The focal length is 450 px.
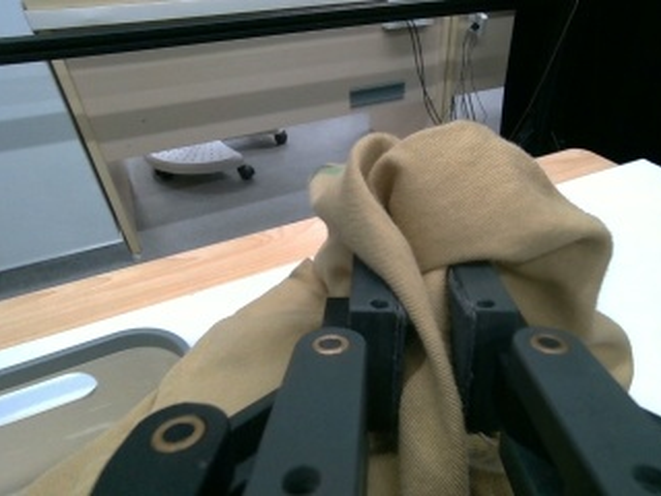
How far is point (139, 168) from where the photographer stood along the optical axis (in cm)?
201.2

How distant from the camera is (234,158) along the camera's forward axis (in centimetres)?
183.1

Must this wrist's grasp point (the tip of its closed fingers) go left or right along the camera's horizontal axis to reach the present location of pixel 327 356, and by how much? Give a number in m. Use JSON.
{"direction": "left", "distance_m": 0.020}

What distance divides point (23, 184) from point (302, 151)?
1.097 m

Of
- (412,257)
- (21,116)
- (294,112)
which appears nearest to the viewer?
(412,257)

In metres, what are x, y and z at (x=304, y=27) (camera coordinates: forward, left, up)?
(1.049, 0.058, 0.513)

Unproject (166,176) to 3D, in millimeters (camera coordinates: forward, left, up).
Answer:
(1930, 680, 298)

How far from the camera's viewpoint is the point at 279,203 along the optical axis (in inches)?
67.65

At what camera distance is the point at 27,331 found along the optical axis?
1.359ft

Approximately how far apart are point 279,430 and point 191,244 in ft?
5.102

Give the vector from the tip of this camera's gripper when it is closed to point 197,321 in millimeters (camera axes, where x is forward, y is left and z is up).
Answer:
(276, 131, -54)

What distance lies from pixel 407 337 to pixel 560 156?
25.75 inches

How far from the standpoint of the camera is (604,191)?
1.701ft

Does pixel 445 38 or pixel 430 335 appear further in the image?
pixel 445 38

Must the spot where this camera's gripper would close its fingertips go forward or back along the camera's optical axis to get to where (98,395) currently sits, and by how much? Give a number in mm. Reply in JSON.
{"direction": "forward", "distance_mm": 151}

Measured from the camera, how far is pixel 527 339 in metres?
0.072

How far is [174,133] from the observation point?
137.8 centimetres

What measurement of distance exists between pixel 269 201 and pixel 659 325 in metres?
1.491

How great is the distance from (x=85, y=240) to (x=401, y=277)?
1529mm

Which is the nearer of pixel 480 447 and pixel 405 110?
pixel 480 447

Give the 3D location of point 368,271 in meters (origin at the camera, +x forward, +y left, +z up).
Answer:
(0.095, -0.008, -0.005)

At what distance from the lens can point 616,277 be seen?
39.7 cm

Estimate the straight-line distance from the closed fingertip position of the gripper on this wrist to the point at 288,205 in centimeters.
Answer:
161.2

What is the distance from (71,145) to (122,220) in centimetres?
26.5

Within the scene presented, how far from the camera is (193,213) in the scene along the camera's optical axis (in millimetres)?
1690

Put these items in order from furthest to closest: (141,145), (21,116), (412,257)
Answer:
(141,145) > (21,116) > (412,257)

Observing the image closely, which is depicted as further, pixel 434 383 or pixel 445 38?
pixel 445 38
